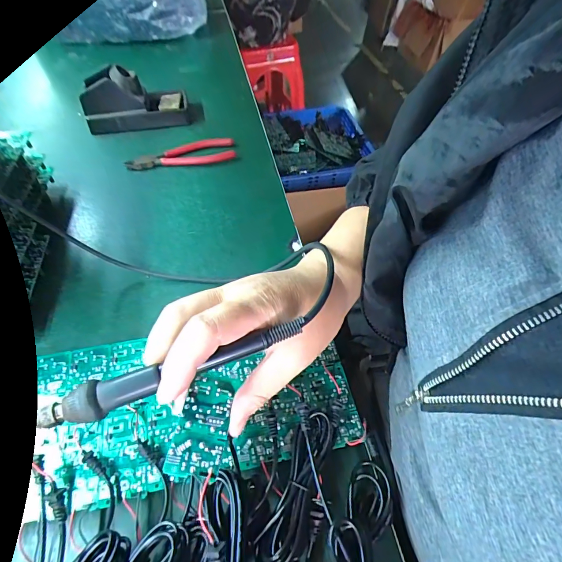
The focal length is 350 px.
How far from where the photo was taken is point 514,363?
6.60 inches

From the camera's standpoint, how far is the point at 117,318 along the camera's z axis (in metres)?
0.353

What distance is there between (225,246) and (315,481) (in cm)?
25.8

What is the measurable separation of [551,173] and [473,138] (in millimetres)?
46

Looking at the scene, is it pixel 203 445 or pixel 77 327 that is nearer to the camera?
pixel 203 445

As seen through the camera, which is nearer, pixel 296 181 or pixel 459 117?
pixel 459 117

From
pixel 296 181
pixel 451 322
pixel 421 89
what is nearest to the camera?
pixel 451 322

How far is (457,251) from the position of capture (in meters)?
0.213

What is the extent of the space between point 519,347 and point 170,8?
756mm

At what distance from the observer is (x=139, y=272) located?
1.247 ft

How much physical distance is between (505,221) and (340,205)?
1033 millimetres

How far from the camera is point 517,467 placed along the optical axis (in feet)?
0.516

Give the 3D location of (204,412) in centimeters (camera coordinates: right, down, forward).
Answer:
(-5.0, 8.7, 23.2)

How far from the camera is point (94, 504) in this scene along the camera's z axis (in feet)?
0.806

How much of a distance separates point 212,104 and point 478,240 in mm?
514

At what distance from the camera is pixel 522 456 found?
0.157 metres

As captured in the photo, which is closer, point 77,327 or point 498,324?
point 498,324

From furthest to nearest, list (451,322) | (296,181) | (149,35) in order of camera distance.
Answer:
(296,181) > (149,35) > (451,322)

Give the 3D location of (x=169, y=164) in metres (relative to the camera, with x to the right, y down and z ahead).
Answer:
(-0.153, -0.160, 0.485)

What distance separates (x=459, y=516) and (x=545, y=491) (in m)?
0.048

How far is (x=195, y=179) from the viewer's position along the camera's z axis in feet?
1.551

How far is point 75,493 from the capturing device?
24.9cm

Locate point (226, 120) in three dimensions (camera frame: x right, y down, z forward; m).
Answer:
(-0.087, -0.257, 0.565)
